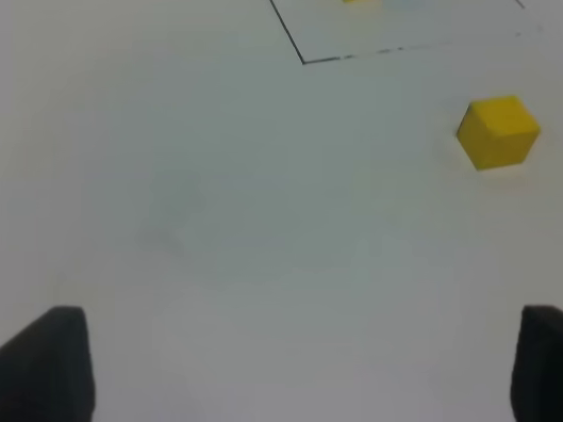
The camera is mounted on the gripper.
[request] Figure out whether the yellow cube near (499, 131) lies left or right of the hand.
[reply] right
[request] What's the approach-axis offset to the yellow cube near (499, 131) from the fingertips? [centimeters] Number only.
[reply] 33.7
